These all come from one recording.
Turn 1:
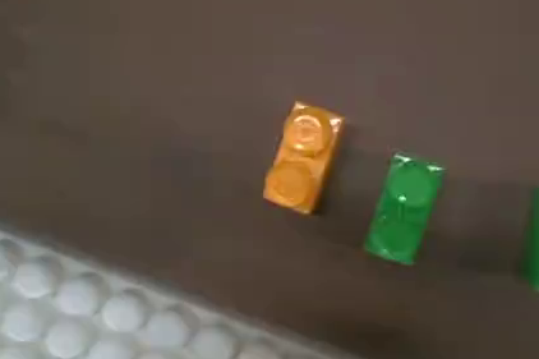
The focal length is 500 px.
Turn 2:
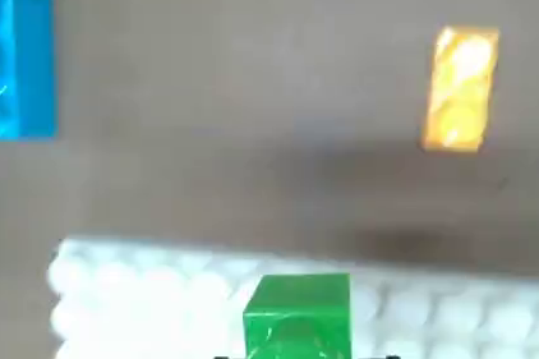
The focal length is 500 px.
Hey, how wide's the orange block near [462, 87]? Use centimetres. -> 3.3 centimetres
